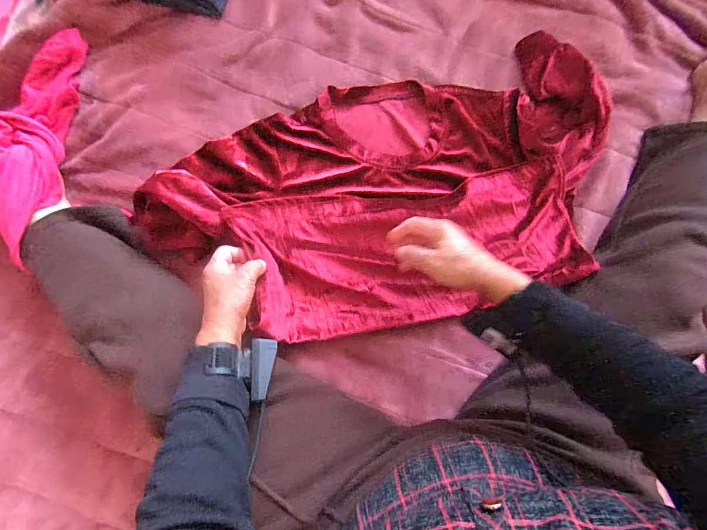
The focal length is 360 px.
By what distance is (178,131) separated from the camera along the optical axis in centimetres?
55.4

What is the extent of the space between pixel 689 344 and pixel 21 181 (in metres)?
0.888

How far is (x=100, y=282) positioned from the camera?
0.462 meters

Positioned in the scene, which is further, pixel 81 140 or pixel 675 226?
pixel 81 140

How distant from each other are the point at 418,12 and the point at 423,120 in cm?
18.0

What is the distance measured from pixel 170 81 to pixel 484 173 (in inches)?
19.95

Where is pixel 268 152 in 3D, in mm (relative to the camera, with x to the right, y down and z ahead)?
(-130, -172, 548)

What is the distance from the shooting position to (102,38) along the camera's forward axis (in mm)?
551

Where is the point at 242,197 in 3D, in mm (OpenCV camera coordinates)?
(-166, -101, 534)

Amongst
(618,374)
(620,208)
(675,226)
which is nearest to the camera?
(618,374)

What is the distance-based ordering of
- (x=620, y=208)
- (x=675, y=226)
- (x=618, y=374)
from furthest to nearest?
(x=620, y=208)
(x=675, y=226)
(x=618, y=374)

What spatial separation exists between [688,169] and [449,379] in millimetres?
446

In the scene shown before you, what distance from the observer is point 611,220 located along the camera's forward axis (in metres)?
0.540

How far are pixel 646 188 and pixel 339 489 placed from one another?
23.38 inches

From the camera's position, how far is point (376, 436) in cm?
45.1

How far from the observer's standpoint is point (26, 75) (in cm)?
52.8

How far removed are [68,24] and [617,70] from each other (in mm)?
854

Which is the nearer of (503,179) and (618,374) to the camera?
(618,374)

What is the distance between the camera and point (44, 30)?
1.741 ft

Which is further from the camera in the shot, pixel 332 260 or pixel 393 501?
pixel 332 260

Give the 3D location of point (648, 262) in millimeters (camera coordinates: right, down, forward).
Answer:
(385, -3, 469)

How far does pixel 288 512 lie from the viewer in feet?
1.259

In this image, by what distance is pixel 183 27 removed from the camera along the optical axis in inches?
22.11
